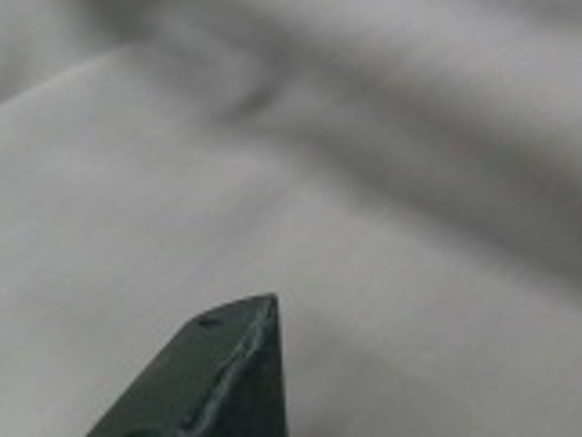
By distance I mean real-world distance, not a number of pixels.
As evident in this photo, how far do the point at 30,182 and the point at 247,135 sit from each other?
4.5cm

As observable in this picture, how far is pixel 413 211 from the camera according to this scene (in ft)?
0.53

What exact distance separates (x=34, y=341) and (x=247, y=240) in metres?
0.04

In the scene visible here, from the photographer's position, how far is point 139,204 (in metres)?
0.17

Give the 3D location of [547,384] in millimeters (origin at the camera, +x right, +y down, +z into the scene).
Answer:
(45, 29, 133)

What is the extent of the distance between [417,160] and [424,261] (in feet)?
0.07

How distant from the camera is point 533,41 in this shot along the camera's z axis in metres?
0.16

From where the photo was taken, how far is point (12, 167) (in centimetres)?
18.1

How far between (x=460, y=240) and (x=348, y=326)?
2.9 cm

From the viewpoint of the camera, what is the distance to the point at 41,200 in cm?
17.6

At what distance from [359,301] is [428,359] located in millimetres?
18

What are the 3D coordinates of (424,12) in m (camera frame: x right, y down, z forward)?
(0.030, -0.045, 0.174)

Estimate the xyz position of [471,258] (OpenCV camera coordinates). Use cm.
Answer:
(3.6, 0.8, 15.2)

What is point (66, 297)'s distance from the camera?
16.1cm

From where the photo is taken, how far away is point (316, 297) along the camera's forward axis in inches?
6.06

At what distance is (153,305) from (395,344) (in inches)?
1.86

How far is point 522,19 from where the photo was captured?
171 mm

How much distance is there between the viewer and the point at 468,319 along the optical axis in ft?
0.47
